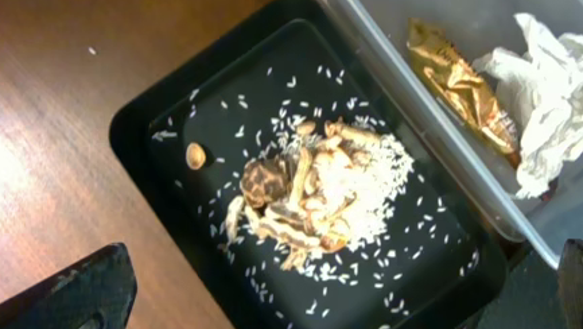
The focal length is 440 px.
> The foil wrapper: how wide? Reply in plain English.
roughly 3.2 cm
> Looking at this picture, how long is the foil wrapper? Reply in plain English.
12.5 cm or so.
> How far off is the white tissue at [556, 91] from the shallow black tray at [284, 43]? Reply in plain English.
Somewhere around 21.2 cm.
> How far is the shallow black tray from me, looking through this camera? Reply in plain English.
Depth: 36.2 cm.
